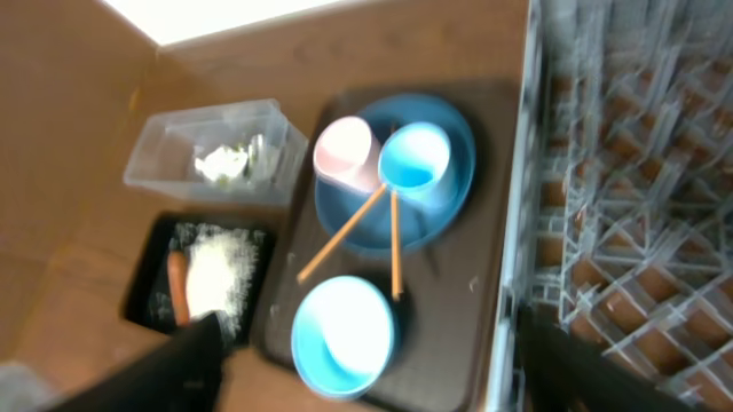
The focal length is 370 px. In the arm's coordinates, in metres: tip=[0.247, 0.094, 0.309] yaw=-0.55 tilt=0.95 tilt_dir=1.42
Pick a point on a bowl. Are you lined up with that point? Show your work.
Bowl: pixel (345, 332)
Where the gripper would land, going straight down: (521, 361)
Gap right in the image ≈ -0.192 m
Gap up in the image ≈ 0.031 m
Image right, in the arm's axes = (cos(yaw), sin(yaw)) = (cos(-0.55), sin(-0.55)) = (0.853, -0.523)
Image up, in the arm's axes = (-sin(yaw), cos(yaw)) = (0.523, 0.853)
Move = gap right × image right + gap up × image up = -0.192 × (0.853, -0.523) + 0.031 × (0.523, 0.853) = (-0.148, 0.127) m
Target = tip + move = (0.247, 0.094) + (-0.148, 0.127) = (0.099, 0.221) m
Distance to move = √((-0.148)² + 0.127²) = 0.195 m
Lined up (within 0.02 m)? 0.195 ≥ 0.02, so no
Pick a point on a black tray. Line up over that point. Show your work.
Black tray: pixel (431, 381)
Where the gripper would land, going straight down: (521, 361)
Gap right in the image ≈ -0.090 m
Gap up in the image ≈ -0.020 m
Image right, in the arm's axes = (cos(yaw), sin(yaw)) = (cos(-0.55), sin(-0.55)) = (0.853, -0.523)
Image up, in the arm's axes = (-sin(yaw), cos(yaw)) = (0.523, 0.853)
Move = gap right × image right + gap up × image up = -0.090 × (0.853, -0.523) + (-0.020) × (0.523, 0.853) = (-0.087, 0.030) m
Target = tip + move = (0.247, 0.094) + (-0.087, 0.030) = (0.160, 0.124) m
Distance to move = √((-0.087)² + 0.030²) = 0.092 m
Already lined up (within 0.02 m)? 0.092 ≥ 0.02, so no
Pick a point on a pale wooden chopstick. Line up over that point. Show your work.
Pale wooden chopstick: pixel (349, 224)
Where the gripper would land, going straight down: (521, 361)
Gap right in the image ≈ -0.159 m
Gap up in the image ≈ 0.145 m
Image right, in the arm's axes = (cos(yaw), sin(yaw)) = (cos(-0.55), sin(-0.55)) = (0.853, -0.523)
Image up, in the arm's axes = (-sin(yaw), cos(yaw)) = (0.523, 0.853)
Move = gap right × image right + gap up × image up = -0.159 × (0.853, -0.523) + 0.145 × (0.523, 0.853) = (-0.060, 0.207) m
Target = tip + move = (0.247, 0.094) + (-0.060, 0.207) = (0.187, 0.301) m
Distance to move = √((-0.060)² + 0.207²) = 0.216 m
Already lined up (within 0.02 m)? 0.216 ≥ 0.02, so no
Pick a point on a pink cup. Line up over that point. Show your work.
Pink cup: pixel (347, 149)
Where the gripper would land, going straight down: (521, 361)
Gap right in the image ≈ -0.155 m
Gap up in the image ≈ 0.235 m
Image right, in the arm's axes = (cos(yaw), sin(yaw)) = (cos(-0.55), sin(-0.55)) = (0.853, -0.523)
Image up, in the arm's axes = (-sin(yaw), cos(yaw)) = (0.523, 0.853)
Move = gap right × image right + gap up × image up = -0.155 × (0.853, -0.523) + 0.235 × (0.523, 0.853) = (-0.009, 0.282) m
Target = tip + move = (0.247, 0.094) + (-0.009, 0.282) = (0.238, 0.376) m
Distance to move = √((-0.009)² + 0.282²) = 0.282 m
Already lined up (within 0.02 m)? 0.282 ≥ 0.02, so no
